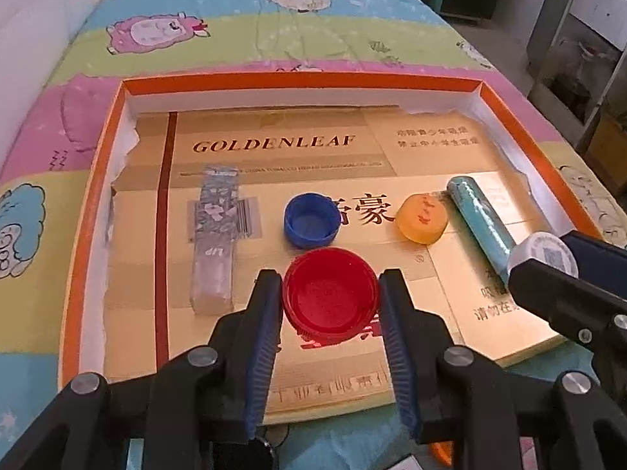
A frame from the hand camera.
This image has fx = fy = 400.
(1) If the arm on the image's right takes whichever of the two is further right, which does it take, the blue cap seen at (313, 216) or the orange cap seen at (420, 216)?
Solution: the orange cap
(2) If the column index for the orange cap seen at (420, 216) were accidentally copied from the blue cap seen at (313, 216), would it be too large or too small, with columns numbered left to right?
Solution: too small
(3) In a camera coordinate system whose z axis points into the scene, would the orange cap seen at (420, 216) sit at a higher z than the red cap seen at (331, 291)?
Solution: yes
